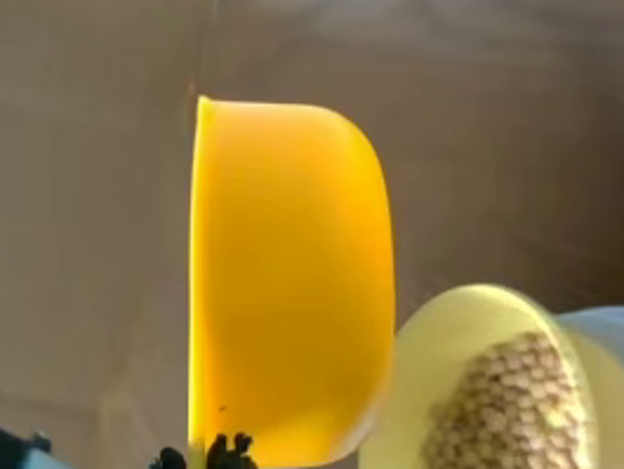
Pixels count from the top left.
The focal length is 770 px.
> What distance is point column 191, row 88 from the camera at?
100.8 centimetres
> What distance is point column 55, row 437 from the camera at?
101.4 centimetres
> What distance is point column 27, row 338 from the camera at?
97.5 centimetres
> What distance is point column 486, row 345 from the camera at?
31.4 centimetres
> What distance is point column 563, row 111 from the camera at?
39.5 centimetres
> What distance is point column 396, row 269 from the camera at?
49.1 centimetres
